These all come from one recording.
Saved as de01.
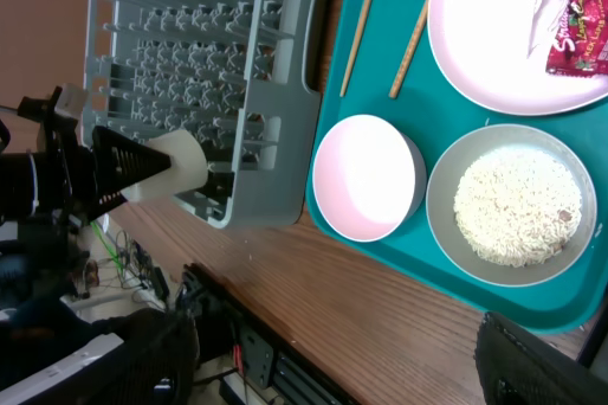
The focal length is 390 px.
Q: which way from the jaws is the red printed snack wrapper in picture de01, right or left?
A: Right
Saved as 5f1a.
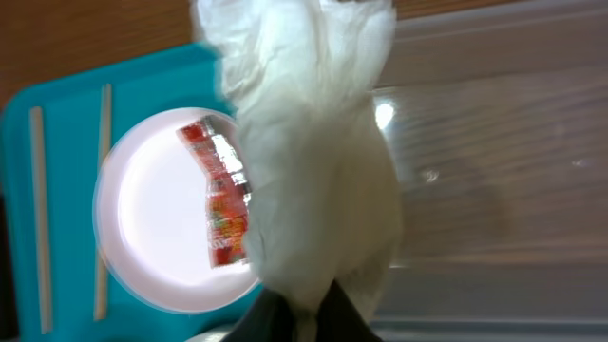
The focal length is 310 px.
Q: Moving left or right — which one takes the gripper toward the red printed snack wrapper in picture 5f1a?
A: Left
